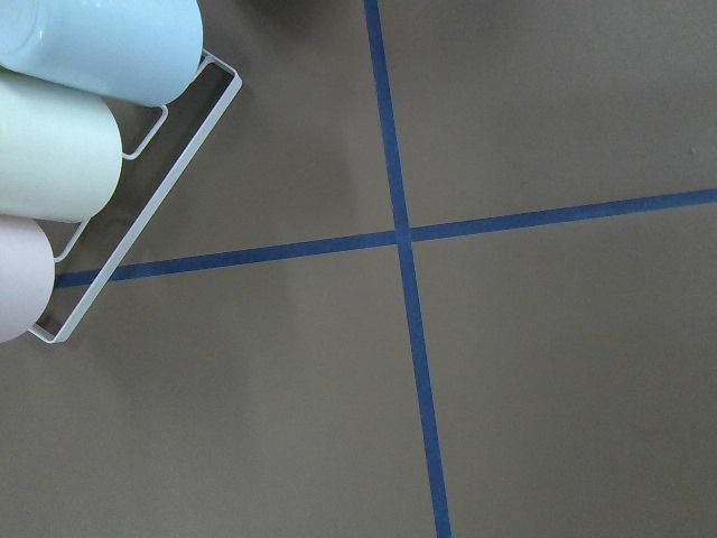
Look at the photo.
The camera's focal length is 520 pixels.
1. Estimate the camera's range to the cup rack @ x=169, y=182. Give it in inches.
14.4 in, roughly.
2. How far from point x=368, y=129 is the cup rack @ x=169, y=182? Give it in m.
Looks like 0.144 m.
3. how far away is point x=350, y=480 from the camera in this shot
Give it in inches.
Somewhere near 13.8 in.
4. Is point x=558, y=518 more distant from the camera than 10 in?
Yes
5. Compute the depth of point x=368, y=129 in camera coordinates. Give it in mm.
The camera is 366 mm from point x=368, y=129.
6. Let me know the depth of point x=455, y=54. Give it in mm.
Point x=455, y=54 sits about 367 mm away.
